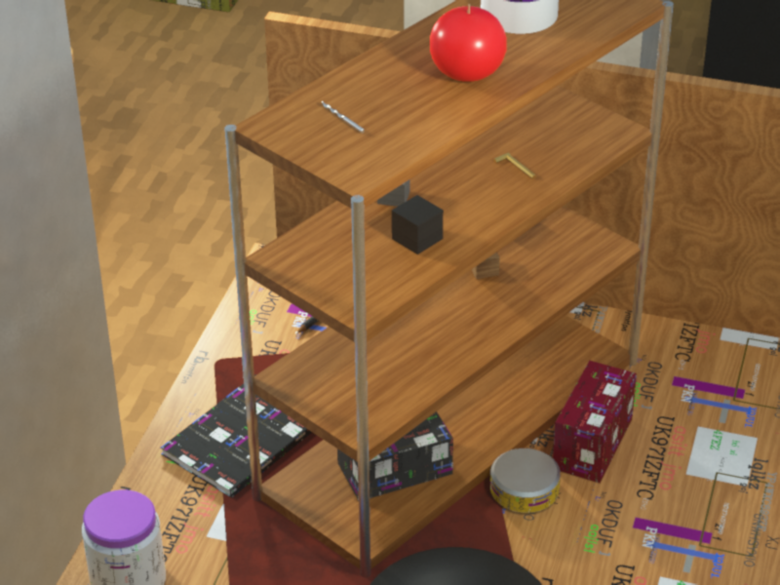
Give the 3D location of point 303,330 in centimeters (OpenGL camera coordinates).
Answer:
(-11.7, -5.1, -255.9)

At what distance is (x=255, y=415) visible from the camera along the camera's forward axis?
7.312ft

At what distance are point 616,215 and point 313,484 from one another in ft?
2.075

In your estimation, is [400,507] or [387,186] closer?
[387,186]

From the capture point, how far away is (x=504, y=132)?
7.470 ft

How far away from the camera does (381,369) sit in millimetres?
2211

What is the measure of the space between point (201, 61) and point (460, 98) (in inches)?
92.28

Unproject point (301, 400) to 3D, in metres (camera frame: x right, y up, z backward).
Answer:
(-0.102, -0.124, -2.170)

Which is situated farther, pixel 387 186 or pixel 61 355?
pixel 61 355

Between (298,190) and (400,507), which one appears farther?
(298,190)

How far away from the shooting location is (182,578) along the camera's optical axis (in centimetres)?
221.9

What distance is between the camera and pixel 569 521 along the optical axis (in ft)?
7.502

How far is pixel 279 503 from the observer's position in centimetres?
228.8

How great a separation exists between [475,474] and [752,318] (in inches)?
22.88

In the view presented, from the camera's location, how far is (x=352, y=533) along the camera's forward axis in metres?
2.248

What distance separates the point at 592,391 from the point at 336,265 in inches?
17.29

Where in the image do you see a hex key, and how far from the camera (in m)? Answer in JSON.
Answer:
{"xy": [515, 163], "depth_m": 2.219}

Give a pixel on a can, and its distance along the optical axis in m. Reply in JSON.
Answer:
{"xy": [525, 480], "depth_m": 2.291}

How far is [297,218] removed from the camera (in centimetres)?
282.3
